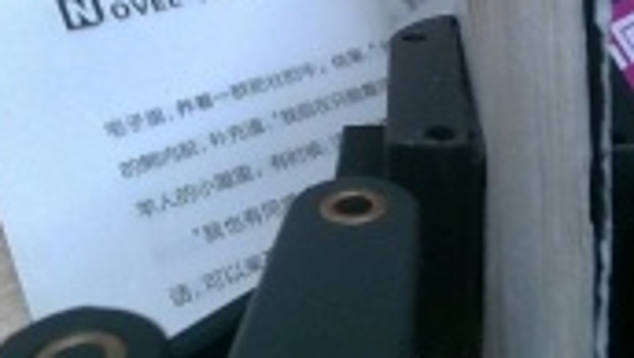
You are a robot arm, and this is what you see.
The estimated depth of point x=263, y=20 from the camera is 6 in.
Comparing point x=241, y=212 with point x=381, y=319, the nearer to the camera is point x=381, y=319.
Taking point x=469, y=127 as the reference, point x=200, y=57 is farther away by 2 in.
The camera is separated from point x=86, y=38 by 5 in.
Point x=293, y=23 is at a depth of 6 in.
